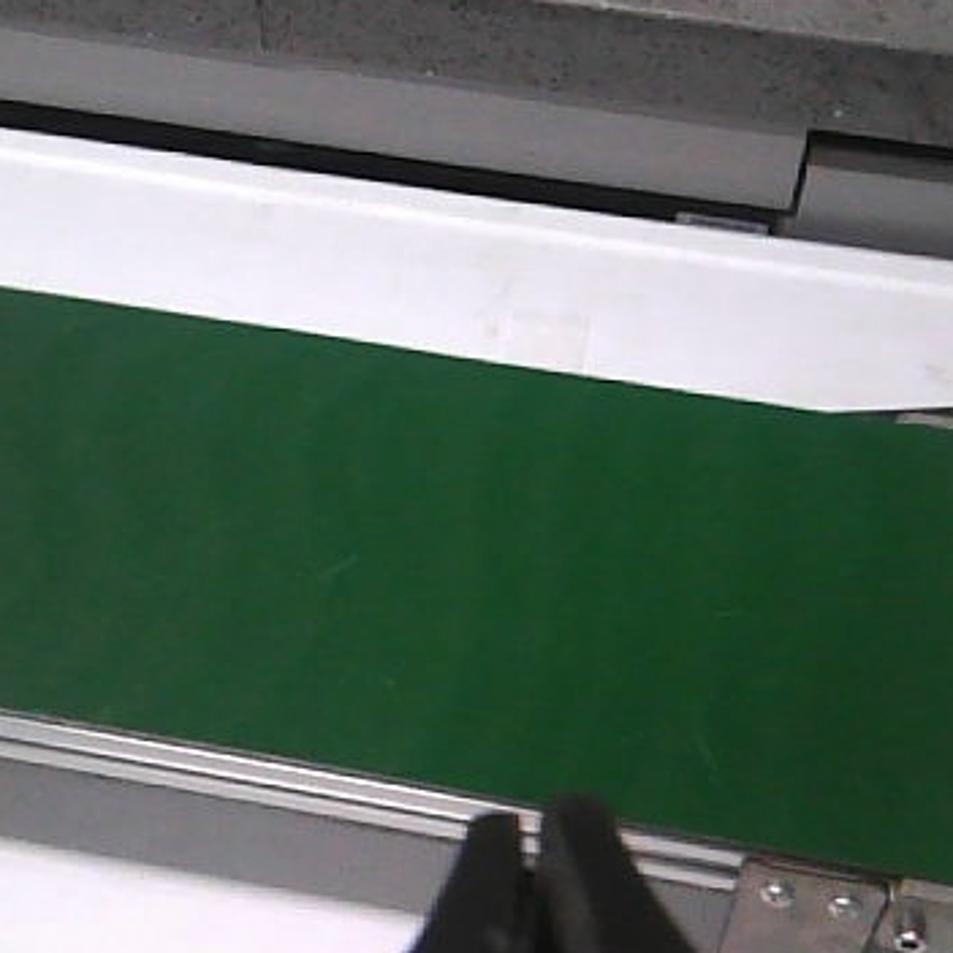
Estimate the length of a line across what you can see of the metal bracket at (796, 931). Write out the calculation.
Physical span ≈ 3.4 cm
Edge pixels: (728, 918), (866, 946)
Apparent span = √((866 - 728)² + (946 - 918)²) = 141 px
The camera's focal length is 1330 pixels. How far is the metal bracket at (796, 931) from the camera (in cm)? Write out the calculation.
Distance = focal length × physical span / apparent span = 1330 × 3.4 / 141 = 32.1 cm
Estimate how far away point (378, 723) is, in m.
0.33
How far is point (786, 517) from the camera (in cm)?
37.0
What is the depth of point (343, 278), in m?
0.53
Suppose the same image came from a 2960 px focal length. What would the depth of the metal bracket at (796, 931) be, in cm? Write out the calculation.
Distance = focal length × physical span / apparent span = 2960 × 3.4 / 141 = 71.4 cm
